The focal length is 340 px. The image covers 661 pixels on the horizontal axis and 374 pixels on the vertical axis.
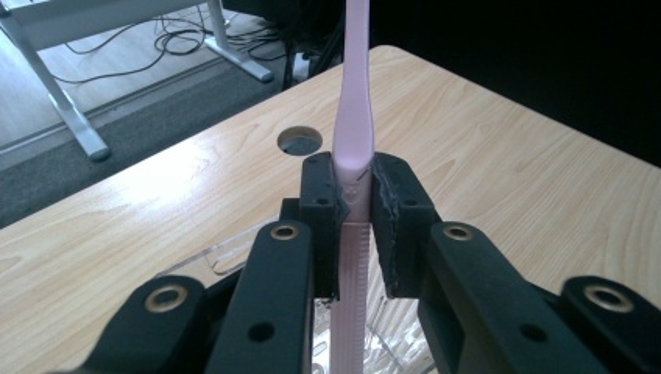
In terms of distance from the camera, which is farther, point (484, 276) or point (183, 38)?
point (183, 38)

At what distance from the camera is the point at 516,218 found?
0.305 metres

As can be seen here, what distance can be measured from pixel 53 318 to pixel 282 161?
21.7 cm

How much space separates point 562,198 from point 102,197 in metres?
0.431

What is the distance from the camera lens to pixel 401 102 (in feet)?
1.361

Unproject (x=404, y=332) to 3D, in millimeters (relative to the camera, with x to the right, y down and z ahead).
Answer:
(52, 102, 236)

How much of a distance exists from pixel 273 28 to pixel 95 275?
177.3cm

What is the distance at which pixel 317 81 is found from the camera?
0.443m

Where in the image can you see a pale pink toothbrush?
(356, 100)

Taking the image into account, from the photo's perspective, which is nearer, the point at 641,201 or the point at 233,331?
the point at 233,331

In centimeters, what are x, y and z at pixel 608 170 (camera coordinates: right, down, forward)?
(29.0, -1.7, 35.0)

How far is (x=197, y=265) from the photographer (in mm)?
266

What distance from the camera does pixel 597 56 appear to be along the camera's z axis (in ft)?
1.867

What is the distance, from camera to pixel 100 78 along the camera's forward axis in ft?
4.773

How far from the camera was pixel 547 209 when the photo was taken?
31.3 centimetres

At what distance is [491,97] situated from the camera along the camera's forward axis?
430 mm

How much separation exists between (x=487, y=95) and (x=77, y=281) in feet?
1.542

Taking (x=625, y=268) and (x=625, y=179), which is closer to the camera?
(x=625, y=268)
